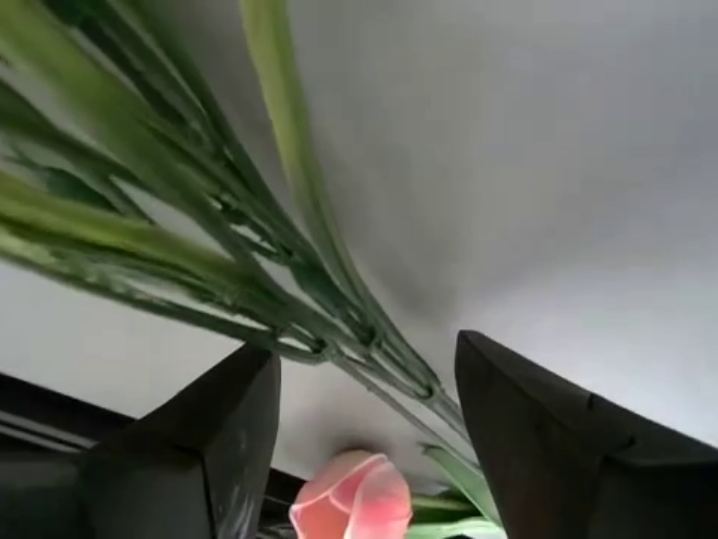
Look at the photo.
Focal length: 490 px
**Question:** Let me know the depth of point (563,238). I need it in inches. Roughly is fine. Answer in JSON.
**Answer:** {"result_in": 4}

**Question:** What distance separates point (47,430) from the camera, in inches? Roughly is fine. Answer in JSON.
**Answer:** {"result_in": 6}

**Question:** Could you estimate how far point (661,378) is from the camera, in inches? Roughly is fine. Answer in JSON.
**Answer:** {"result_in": 5}

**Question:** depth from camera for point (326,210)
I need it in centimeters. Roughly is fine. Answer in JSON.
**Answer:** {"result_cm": 9}

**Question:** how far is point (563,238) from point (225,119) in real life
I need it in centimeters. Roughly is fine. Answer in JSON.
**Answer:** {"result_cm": 7}

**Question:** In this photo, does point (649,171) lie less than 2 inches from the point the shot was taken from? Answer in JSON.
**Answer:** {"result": false}

